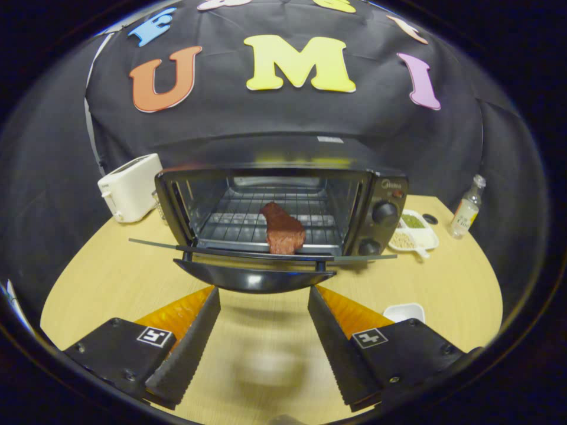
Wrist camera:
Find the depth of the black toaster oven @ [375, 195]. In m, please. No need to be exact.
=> 0.21 m, roughly.
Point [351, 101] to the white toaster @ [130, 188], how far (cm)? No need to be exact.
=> About 72 cm.
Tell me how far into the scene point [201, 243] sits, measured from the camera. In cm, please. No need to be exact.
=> Roughly 31 cm.
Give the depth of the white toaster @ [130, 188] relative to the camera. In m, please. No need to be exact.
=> It's 0.37 m away.
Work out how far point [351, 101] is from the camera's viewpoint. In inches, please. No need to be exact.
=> It's roughly 19 in from the lens.
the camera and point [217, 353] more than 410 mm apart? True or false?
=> false
